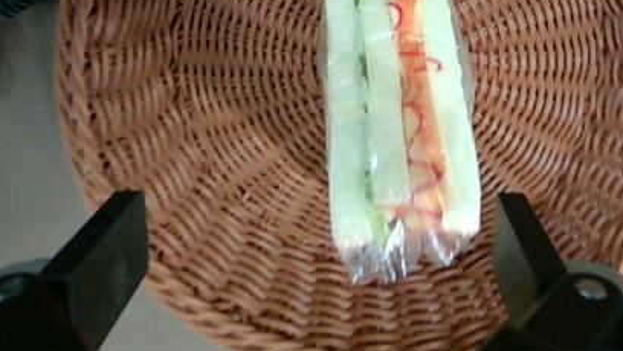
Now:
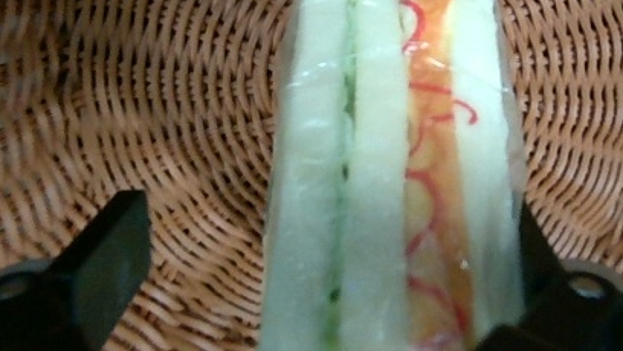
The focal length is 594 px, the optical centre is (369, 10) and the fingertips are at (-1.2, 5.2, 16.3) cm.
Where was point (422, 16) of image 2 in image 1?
[401, 10]
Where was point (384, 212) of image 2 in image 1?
[390, 124]
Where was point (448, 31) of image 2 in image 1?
[418, 17]
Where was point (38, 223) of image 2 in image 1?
[178, 191]
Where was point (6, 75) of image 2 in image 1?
[143, 94]
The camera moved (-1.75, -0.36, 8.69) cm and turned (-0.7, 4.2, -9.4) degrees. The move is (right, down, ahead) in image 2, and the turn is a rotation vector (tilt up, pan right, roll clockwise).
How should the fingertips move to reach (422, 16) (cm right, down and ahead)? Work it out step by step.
Match in image 1: (401, 10)
Lens distortion: small
Without the rotation = (401, 10) rotated by (0.7, -4.2, 9.4) degrees = (358, 4)
Disparity in x = 358 - 422 = -64 px
Pixels from centre = 358 - 369 = -11 px
Depth = (focal length × move right - pixels from centre × move ahead) / disparity = (594 × (-1.75) - (-11) × 8.69) / (-64) = (-1039.5 - (-95.59)) / (-64) = -943.91 / (-64) = 14.7 cm
Right of the camera = (x - centre x) × depth / focal length = (422 - 369) × 14.7 / 594 = 1.3 cm
Down from the camera = (y - centre y) × depth / focal length = (16 - 10) × 14.7 / 594 = 0.1 cm
Offset = (right, down, depth) - fingertips = (1.3, 0.1, 14.7) - (-1.2, 5.2, 16.3) = (2.5, -5.1, -1.6) cm
Is that point where the fingertips would close? no
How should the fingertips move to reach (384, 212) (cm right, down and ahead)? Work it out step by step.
Match in image 1: (390, 124)
Lens distortion: small
Without the rotation = (390, 124) rotated by (0.7, -4.2, 9.4) degrees = (328, 115)
Disparity in y = 115 - 212 = -97 px
Pixels from centre = 115 - 10 = 105 px
Depth = (focal length × move down - pixels from centre × move ahead) / disparity = (594 × (-0.36) - 105 × 8.69) / (-97) = (-213.84 - 912.45) / (-97) = -1126.29 / (-97) = 11.6 cm
Right of the camera = (x - centre x) × depth / focal length = (384 - 369) × 11.6 / 594 = 0.3 cm
Down from the camera = (y - centre y) × depth / focal length = (212 - 10) × 11.6 / 594 = 3.9 cm
Offset = (right, down, depth) - fingertips = (0.3, 3.9, 11.6) - (-1.2, 5.2, 16.3) = (1.5, -1.3, -4.7) cm
Is that point where the fingertips would close? no
